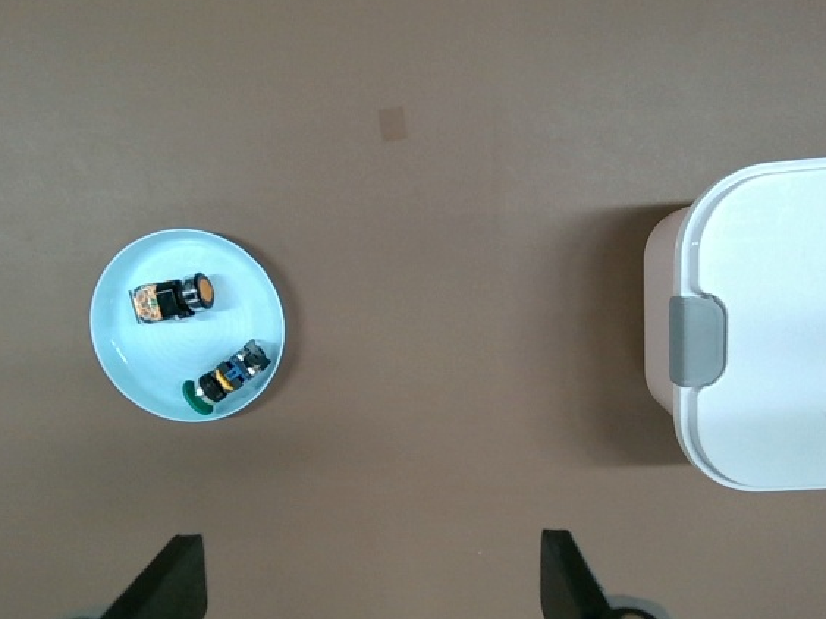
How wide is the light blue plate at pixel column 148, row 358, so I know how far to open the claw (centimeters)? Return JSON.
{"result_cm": 18.5}
